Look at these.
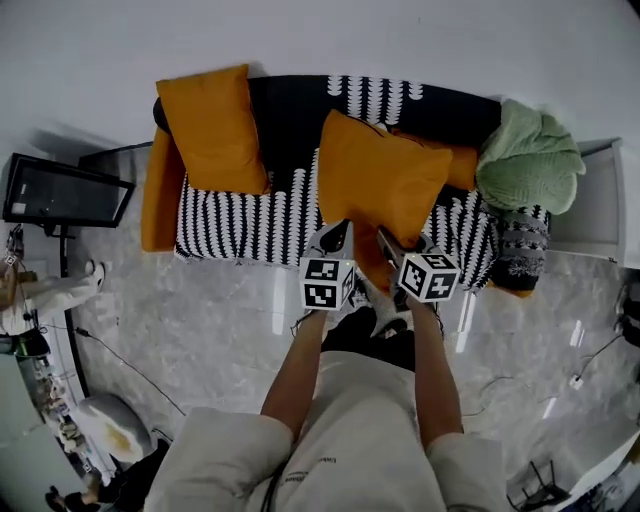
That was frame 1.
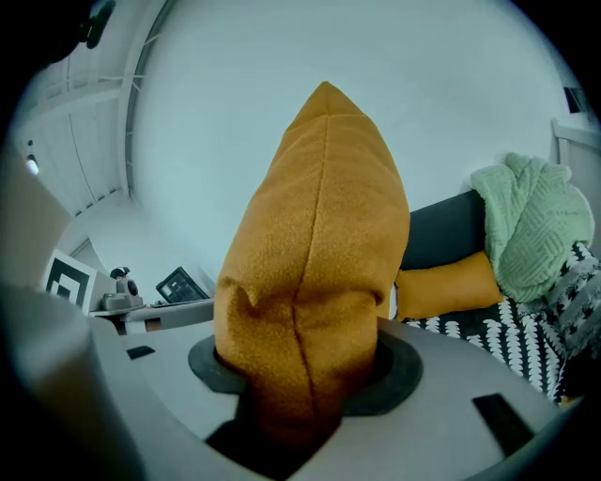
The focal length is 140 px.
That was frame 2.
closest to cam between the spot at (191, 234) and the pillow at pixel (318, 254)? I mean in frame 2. the pillow at pixel (318, 254)
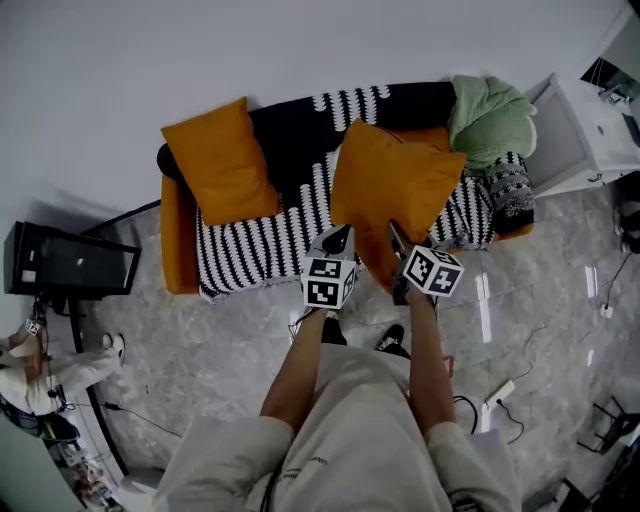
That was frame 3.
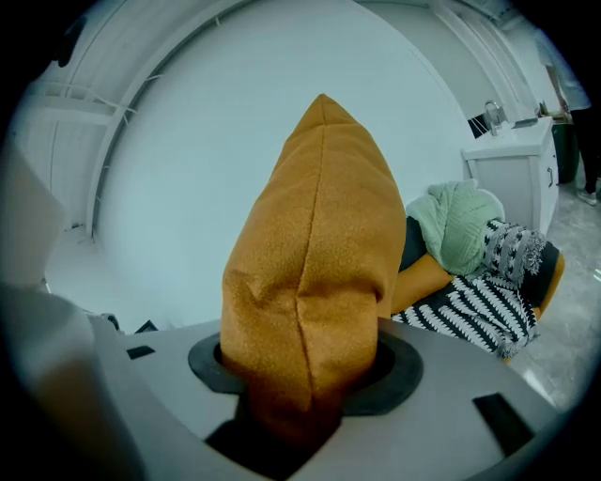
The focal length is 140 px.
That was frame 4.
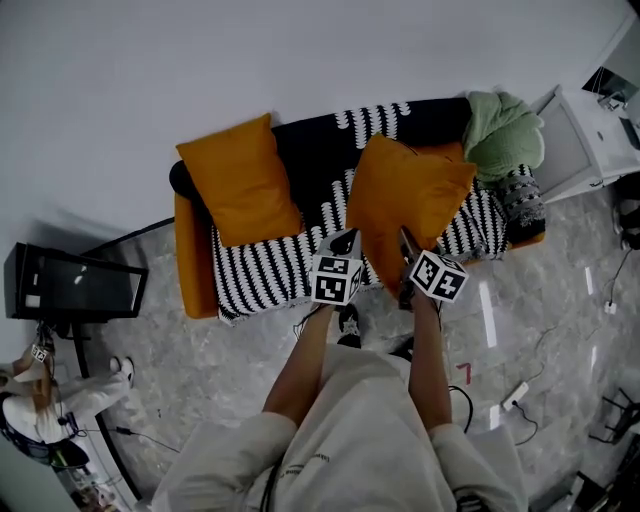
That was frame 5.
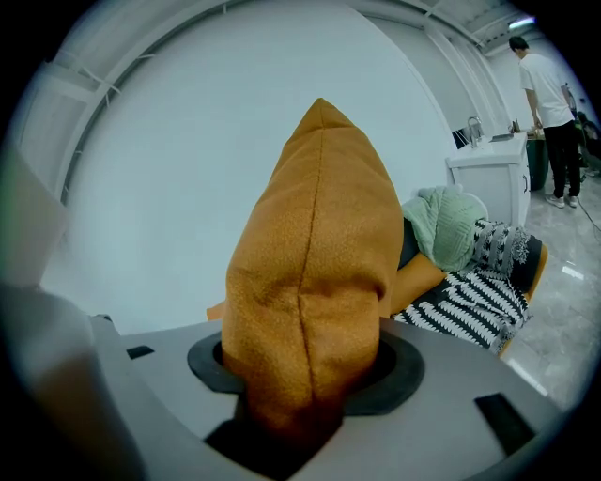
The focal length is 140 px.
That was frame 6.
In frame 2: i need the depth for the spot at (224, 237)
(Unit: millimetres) 923 mm
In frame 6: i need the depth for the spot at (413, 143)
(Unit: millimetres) 607 mm
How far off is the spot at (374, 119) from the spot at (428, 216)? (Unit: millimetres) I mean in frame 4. 547 mm
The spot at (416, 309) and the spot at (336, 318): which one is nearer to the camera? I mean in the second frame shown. the spot at (336, 318)
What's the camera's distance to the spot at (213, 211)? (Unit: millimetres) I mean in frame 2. 825 mm
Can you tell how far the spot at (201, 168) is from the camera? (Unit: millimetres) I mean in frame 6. 534 mm
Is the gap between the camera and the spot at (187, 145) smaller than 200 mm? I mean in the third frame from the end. no
